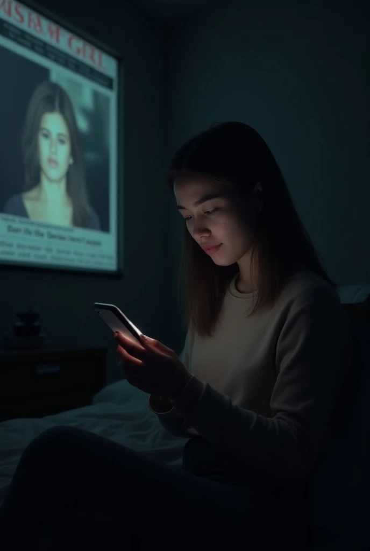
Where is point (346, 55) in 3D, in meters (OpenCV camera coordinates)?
(0.94, -1.28, 2.63)

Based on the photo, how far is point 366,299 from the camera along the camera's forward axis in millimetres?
1503

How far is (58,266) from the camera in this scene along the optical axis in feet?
8.74

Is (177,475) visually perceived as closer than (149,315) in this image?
Yes

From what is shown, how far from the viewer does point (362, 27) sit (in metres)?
2.58

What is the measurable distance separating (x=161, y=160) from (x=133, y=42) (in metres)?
0.86

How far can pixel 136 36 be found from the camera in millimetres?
3348

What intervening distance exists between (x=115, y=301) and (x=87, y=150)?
3.33 feet

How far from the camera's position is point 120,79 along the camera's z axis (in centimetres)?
320

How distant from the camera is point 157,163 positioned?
3.54m

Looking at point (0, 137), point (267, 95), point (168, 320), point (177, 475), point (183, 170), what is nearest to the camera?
point (177, 475)

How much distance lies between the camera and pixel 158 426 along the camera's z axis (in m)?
1.50

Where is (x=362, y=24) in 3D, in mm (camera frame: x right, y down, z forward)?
(1012, -1428, 2580)

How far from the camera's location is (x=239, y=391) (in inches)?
32.9

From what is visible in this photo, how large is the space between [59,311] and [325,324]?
2.20 meters

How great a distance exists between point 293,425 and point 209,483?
0.16m

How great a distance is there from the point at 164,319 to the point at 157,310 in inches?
4.7

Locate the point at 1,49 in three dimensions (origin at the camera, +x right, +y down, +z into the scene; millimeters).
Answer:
(-963, -1186, 2383)

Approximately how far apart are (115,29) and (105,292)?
183 cm

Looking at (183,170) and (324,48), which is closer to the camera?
(183,170)

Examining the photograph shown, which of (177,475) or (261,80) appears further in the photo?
(261,80)

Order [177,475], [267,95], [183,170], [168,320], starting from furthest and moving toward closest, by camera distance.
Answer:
[168,320]
[267,95]
[183,170]
[177,475]

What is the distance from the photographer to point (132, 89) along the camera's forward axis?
10.9 feet
